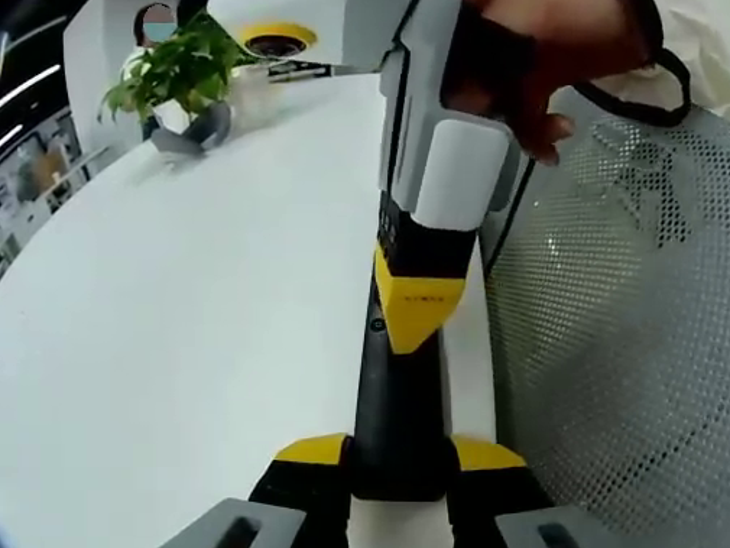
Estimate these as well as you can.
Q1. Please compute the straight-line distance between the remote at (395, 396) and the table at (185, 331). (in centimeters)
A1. About 15.2 centimeters.

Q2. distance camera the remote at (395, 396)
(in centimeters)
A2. About 11.2 centimeters.

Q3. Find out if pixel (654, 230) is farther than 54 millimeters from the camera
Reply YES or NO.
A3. YES.

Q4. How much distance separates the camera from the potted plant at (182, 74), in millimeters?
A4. About 422 millimeters.

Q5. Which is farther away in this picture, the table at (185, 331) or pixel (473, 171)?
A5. The table at (185, 331).

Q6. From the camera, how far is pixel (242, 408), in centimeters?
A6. About 13.9 centimeters.

